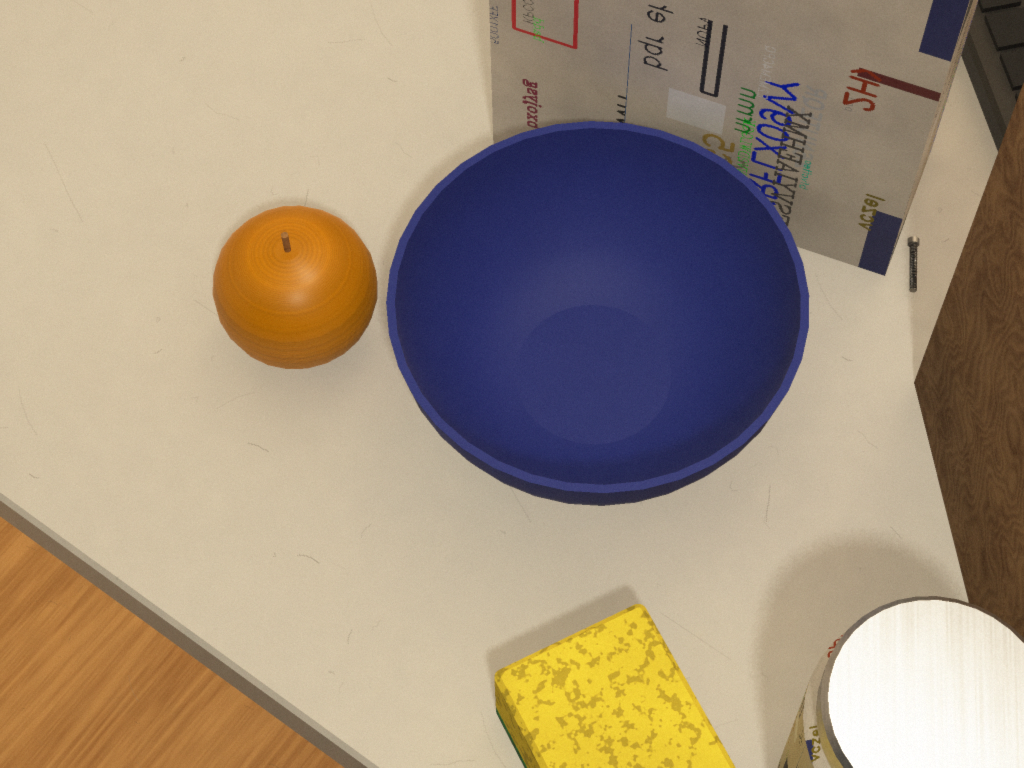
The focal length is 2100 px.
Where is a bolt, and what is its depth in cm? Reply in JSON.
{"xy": [913, 246], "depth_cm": 80.1}
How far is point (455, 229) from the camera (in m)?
0.764
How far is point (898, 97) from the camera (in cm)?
69.9
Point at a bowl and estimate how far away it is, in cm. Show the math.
Location: (597, 311)
Endpoints: (456, 168), (739, 452)
Size in the image = sqrt((739 - 456)^2 + (452 - 168)^2) = 401 px
Actual size ≈ 14.6 cm
Distance from the camera = focal length * actual size / size in the image = 2100 * 14.6 / 401 = 76.5 cm
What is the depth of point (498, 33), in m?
0.757
